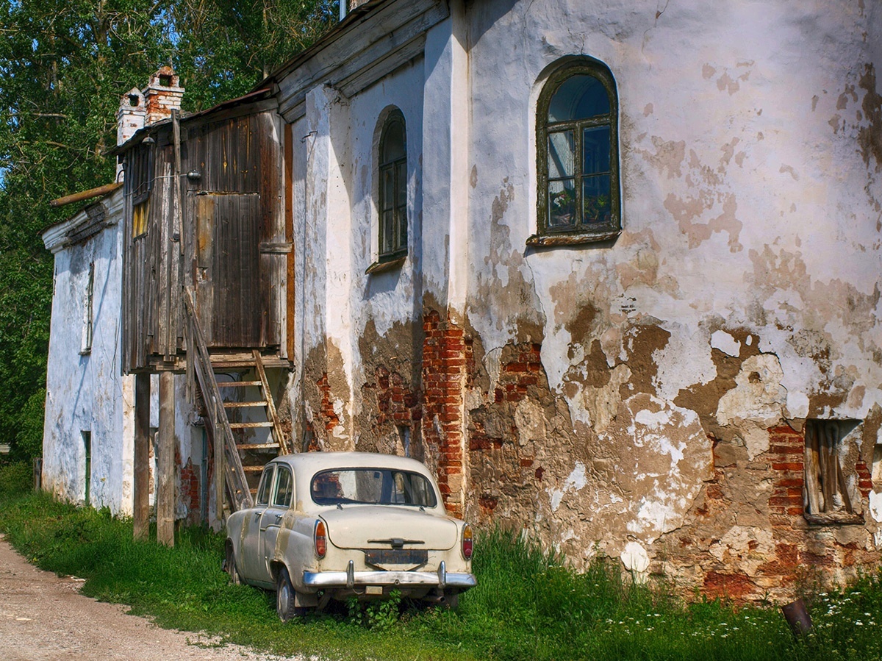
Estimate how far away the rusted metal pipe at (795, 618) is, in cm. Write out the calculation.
Endpoints: (790, 602), (806, 634)
Physical size ≈ 26.1 cm
Size in pixels = √((806 − 790)² + (634 − 602)²) = 36 px
Focal length ≈ 1040 px
Depth = focal length × physical size ÷ size in pixels = 1040 × 26.1 ÷ 36 = 754.0 cm
